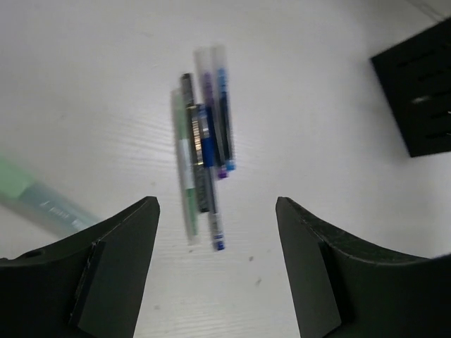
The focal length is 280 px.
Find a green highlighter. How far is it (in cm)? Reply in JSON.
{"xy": [19, 186], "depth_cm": 19.7}
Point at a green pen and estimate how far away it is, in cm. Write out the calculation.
Position in the image: (180, 113)
Edges: (177, 91), (195, 235)
Size in pixels = sqrt((195 - 177)**2 + (235 - 91)**2) = 145 px
True size ~ 14.5 cm
Depth = focal length * true size / size in pixels = 280 * 14.5 / 145 = 28.0 cm
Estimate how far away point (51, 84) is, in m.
0.223
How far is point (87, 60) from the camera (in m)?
0.239
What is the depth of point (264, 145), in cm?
32.3
